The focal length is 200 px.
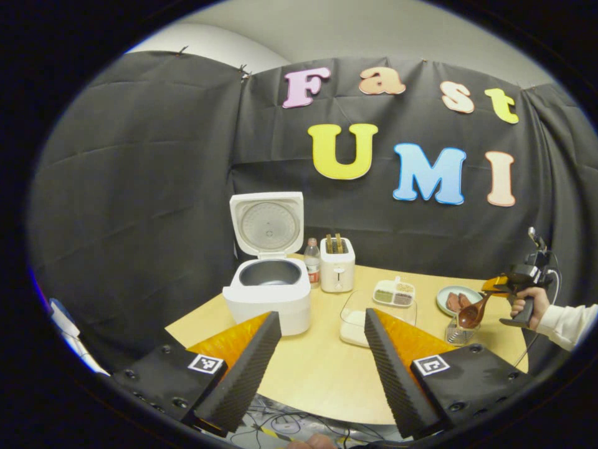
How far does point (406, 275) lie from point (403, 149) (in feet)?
2.275

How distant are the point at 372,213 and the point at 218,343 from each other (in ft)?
3.156

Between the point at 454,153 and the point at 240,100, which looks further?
the point at 240,100

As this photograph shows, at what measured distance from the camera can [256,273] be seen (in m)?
0.718

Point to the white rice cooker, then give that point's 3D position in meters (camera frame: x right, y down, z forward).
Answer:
[268,293], at (-0.085, 0.207, 0.498)

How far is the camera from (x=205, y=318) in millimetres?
593

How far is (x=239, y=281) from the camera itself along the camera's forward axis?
607 millimetres

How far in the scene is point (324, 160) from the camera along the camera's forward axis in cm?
97.4

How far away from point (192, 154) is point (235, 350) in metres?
1.140

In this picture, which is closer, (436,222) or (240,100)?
(436,222)

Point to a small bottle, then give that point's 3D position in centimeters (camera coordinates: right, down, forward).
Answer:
[313,262], at (5.4, 17.3, 77.6)

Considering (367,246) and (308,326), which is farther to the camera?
(367,246)

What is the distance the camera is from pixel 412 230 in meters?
0.872

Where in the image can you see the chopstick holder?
(460, 332)

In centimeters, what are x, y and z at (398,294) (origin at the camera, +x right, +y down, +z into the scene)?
(38.4, 31.8, 66.7)

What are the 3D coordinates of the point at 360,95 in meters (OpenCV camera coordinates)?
(0.296, -0.776, 0.796)

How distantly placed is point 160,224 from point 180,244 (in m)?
0.176

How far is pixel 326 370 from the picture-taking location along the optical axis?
0.381 m

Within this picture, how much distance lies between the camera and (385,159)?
2.770 feet

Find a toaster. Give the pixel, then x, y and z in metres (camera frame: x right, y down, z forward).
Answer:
[337, 265], at (0.140, 0.172, 0.710)

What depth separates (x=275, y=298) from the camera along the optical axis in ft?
1.562
